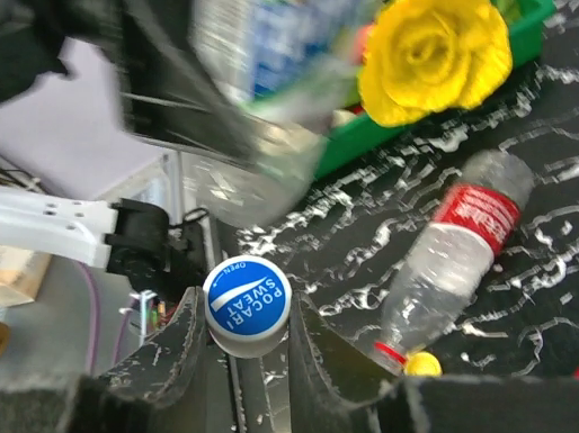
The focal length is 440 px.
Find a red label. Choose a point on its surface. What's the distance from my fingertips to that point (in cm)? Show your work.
Where the fingertips would meet: pixel (253, 303), depth ≈ 14.9 cm
Red label: pixel (478, 209), depth ≈ 38.4 cm
Ahead = object depth - fingertip depth = 38.4 - 14.9 = 23.5 cm
Right of the fingertips ≈ 19.4 cm
Down from the fingertips ≈ -5.1 cm
Total distance = √(ahead² + right² + down²) = √(23.5² + 19.4² + (-5.1)²) = 30.9 cm
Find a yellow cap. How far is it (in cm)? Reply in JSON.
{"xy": [424, 363], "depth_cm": 39.0}
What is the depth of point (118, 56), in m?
0.216
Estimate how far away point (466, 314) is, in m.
0.403
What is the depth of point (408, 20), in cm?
41.2
